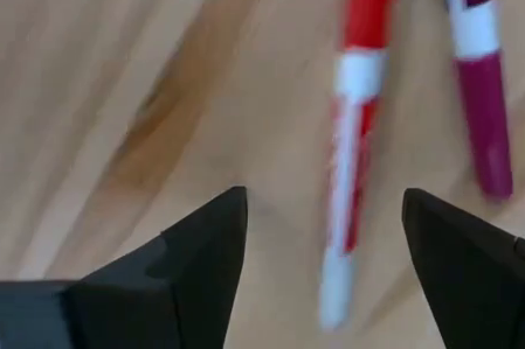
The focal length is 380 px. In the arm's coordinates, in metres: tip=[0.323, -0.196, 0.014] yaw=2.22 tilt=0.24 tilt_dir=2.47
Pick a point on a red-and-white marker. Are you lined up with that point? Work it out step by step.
Red-and-white marker: pixel (354, 105)
Where the gripper would land: (328, 201)
Error right in the picture ~ 0.006 m
Error up in the picture ~ 0.029 m
Picture right, in the arm's axes = (cos(yaw), sin(yaw)) = (cos(2.22), sin(2.22)) = (-0.605, 0.797)
Picture up, in the arm's axes = (-sin(yaw), cos(yaw)) = (-0.797, -0.605)
Move = error right * picture right + error up * picture up = 0.006 * (-0.605, 0.797) + 0.029 * (-0.797, -0.605) = (-0.027, -0.013) m
New position = tip + move = (0.323, -0.196) + (-0.027, -0.013) = (0.296, -0.209) m
Length of the move = sqrt((-0.027)**2 + (-0.013)**2) = 0.030 m
Lined up (within 0.02 m)? 0.030 >= 0.02, so no
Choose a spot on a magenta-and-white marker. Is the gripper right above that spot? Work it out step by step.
Magenta-and-white marker: pixel (475, 57)
Where the gripper would land: (328, 201)
Error right in the picture ~ 0.037 m
Error up in the picture ~ 0.042 m
Picture right, in the arm's axes = (cos(yaw), sin(yaw)) = (cos(2.22), sin(2.22)) = (-0.605, 0.797)
Picture up, in the arm's axes = (-sin(yaw), cos(yaw)) = (-0.797, -0.605)
Move = error right * picture right + error up * picture up = 0.037 * (-0.605, 0.797) + 0.042 * (-0.797, -0.605) = (-0.056, 0.004) m
New position = tip + move = (0.323, -0.196) + (-0.056, 0.004) = (0.267, -0.192) m
Length of the move = sqrt((-0.056)**2 + 0.004**2) = 0.056 m
Lined up (within 0.02 m)? 0.056 >= 0.02, so no
